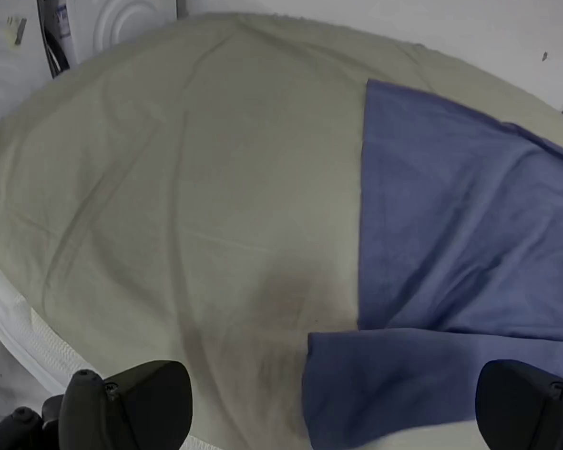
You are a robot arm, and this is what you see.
Would the surface at (x=281, y=364) be farther from the viewpoint than the surface at (x=313, y=123)? True or false?
false

How far away from the viewer does the surface at (x=395, y=75) sit? Reply in plain English.
Along the camera's viewing axis, the surface at (x=395, y=75) is 36.0 centimeters out.

How far back from the lens is the surface at (x=303, y=48)? Reply in plain English.
The distance between the lens and the surface at (x=303, y=48) is 41.0 centimeters.

Compute the depth of the surface at (x=204, y=396) in camera coordinates. Reply in plain English.
Along the camera's viewing axis, the surface at (x=204, y=396) is 12.6 centimeters out.

Find out if the surface at (x=407, y=60) is farther than 70 centimeters from the camera
True or false?
false

